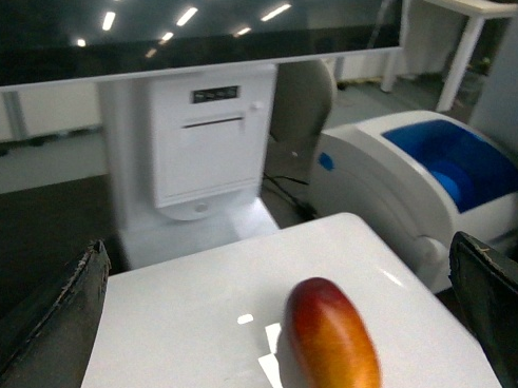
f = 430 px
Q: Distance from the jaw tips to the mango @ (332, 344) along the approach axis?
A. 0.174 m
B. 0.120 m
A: B
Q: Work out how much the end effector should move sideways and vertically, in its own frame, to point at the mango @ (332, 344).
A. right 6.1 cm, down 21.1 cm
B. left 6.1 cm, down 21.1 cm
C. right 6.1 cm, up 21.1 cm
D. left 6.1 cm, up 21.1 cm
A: A
